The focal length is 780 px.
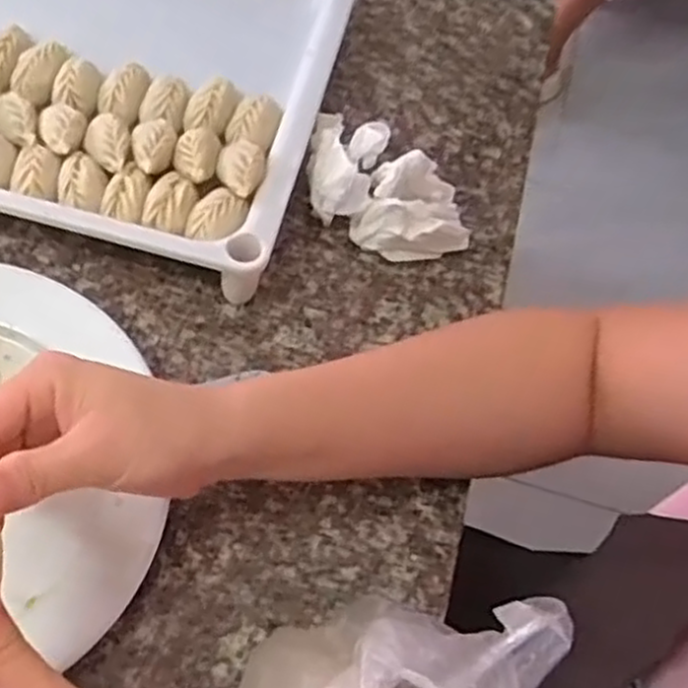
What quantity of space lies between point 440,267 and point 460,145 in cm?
9.9

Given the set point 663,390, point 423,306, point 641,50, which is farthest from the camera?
point 641,50

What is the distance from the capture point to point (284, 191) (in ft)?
1.485

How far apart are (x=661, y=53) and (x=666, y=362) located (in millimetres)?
1487

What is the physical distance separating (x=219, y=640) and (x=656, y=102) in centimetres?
157.9

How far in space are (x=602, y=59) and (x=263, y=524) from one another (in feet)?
4.803

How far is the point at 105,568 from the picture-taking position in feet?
1.152

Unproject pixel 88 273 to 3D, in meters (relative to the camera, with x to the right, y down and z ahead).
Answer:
(-0.156, -0.042, 0.457)

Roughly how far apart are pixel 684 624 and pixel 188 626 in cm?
20.9

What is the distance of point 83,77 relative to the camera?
18.86 inches

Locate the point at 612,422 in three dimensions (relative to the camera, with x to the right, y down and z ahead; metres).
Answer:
(0.121, 0.040, 0.403)

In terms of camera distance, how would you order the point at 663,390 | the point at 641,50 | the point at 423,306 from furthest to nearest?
the point at 641,50
the point at 423,306
the point at 663,390

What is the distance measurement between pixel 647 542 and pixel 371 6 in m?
0.435

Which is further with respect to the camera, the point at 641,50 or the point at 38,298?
the point at 641,50

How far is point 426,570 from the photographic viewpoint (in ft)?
1.336

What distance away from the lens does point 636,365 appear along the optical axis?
378mm

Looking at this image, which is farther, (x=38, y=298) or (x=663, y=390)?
(x=38, y=298)

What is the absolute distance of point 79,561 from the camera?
34.9cm

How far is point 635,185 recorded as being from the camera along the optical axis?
1.619m

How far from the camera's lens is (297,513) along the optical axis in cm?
40.8

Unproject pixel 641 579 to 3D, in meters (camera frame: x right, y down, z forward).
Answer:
(0.107, 0.090, 0.316)

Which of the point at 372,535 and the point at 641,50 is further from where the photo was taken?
the point at 641,50

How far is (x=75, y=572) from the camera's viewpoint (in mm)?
347
